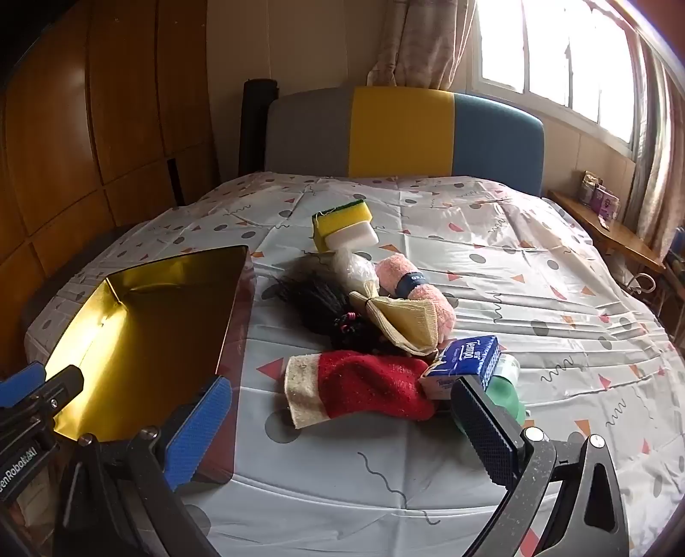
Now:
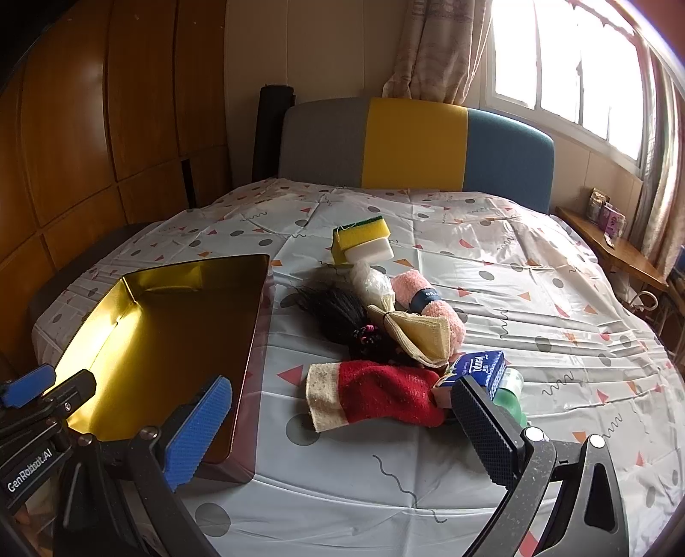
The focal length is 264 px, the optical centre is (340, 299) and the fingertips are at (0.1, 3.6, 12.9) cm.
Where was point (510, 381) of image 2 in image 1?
[505, 368]
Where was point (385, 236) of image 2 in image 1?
[366, 220]
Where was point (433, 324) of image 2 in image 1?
[417, 309]
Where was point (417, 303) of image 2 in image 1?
[403, 289]
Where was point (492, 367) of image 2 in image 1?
[485, 353]
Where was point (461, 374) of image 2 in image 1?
[451, 361]
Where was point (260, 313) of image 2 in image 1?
[238, 306]
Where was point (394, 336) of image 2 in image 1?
[377, 323]
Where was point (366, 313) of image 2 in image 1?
[348, 301]
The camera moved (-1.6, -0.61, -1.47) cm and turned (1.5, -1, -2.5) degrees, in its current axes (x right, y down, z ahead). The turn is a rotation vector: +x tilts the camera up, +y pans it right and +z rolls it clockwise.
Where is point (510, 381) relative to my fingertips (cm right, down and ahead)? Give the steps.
Same point in image 1: (505, 368)
Lens distortion: too large to triangulate
Depth ≈ 20.6 cm
Right of the camera ≈ 16.2 cm
Down from the camera ≈ 7.9 cm
Offset = (right, down, depth) − fingertips = (16.2, 7.9, 20.6) − (0.1, 3.6, 12.9) = (16.1, 4.3, 7.7) cm
Between the fingers? no
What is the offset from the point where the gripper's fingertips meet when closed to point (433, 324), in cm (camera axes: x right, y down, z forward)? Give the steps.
Same point in image 1: (417, 309)
Lens distortion: too large to triangulate
Depth ≈ 21.8 cm
Right of the camera ≈ 8.0 cm
Down from the camera ≈ 2.2 cm
Offset = (right, down, depth) − fingertips = (8.0, 2.2, 21.8) − (0.1, 3.6, 12.9) = (7.9, -1.4, 8.9) cm
Between the fingers? no
